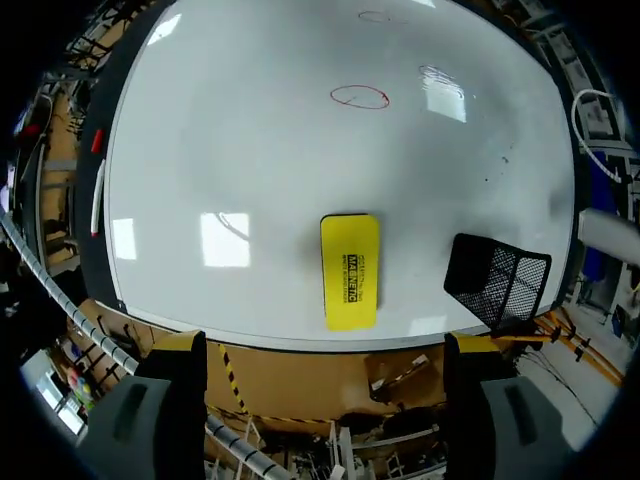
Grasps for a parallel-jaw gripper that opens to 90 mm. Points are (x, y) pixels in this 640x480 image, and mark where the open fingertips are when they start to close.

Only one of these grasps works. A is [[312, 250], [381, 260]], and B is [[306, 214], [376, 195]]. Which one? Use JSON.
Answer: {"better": "A", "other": "slips"}

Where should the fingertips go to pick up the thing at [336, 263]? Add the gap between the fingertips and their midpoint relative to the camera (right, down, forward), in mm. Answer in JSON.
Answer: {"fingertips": [[311, 274], [382, 269]], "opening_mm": 70, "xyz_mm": [22, 26, 203]}

